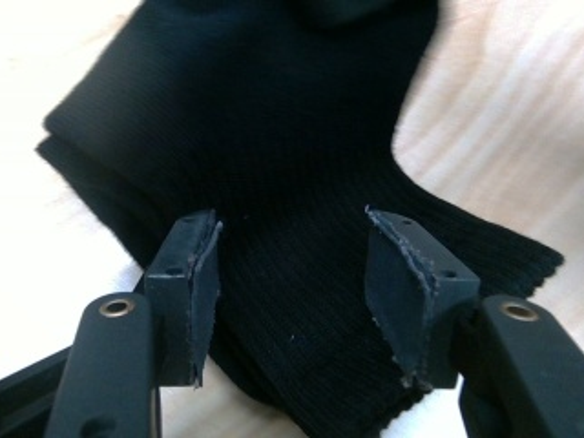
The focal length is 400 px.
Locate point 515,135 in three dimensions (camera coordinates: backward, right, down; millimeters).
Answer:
(-169, 90, -34)

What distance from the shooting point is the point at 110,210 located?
105mm

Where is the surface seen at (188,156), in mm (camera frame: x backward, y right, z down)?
(-108, -29, -18)

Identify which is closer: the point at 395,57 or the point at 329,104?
the point at 329,104

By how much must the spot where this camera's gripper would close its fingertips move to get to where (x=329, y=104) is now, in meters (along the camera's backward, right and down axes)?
(-0.029, 0.014, -0.048)

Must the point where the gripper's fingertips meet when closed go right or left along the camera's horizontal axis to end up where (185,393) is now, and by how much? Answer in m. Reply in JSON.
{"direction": "left", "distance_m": 0.027}

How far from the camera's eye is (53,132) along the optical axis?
0.11 meters

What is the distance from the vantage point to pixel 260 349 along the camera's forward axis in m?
0.09

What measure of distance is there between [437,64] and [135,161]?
144 mm

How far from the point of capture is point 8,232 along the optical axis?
11.7 centimetres

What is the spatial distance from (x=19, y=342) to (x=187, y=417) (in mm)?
51

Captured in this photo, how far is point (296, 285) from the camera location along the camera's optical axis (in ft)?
0.33

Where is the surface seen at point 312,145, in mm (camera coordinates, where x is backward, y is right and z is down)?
(-130, 6, -24)

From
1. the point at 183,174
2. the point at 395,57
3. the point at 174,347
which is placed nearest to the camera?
the point at 174,347

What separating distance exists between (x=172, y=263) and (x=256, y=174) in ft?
0.17

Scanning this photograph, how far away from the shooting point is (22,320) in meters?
0.11

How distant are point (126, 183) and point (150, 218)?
0.01m

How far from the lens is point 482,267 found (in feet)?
0.35

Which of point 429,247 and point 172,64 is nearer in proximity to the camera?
point 429,247

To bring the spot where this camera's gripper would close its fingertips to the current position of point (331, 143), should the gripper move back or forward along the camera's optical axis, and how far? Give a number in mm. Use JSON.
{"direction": "forward", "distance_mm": 20}

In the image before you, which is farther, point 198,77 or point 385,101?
point 385,101

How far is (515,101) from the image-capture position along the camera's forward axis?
17.9 cm

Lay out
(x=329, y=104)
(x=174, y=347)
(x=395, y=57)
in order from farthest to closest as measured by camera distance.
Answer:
(x=395, y=57), (x=329, y=104), (x=174, y=347)

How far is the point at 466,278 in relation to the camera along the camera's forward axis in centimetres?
7.1

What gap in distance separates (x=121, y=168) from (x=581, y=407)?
10.3cm

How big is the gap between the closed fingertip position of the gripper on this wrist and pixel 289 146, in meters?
0.03
